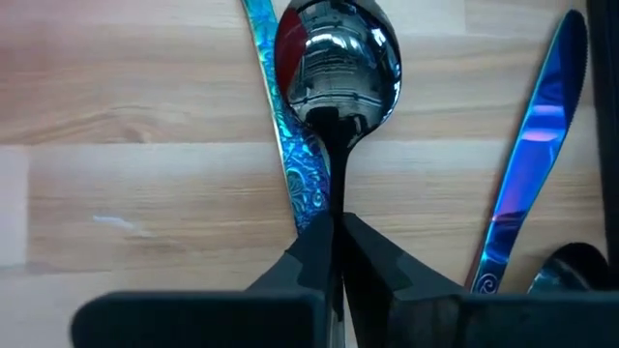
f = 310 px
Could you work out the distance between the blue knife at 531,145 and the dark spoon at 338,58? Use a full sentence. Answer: A string stretched from the blue knife at 531,145 to the dark spoon at 338,58 would measure 9.1 centimetres.
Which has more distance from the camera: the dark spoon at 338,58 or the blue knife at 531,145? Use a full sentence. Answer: Out of the blue knife at 531,145 and the dark spoon at 338,58, the one further from the camera is the blue knife.
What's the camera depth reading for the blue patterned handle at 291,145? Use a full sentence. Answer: The depth at the blue patterned handle at 291,145 is 11.5 centimetres.
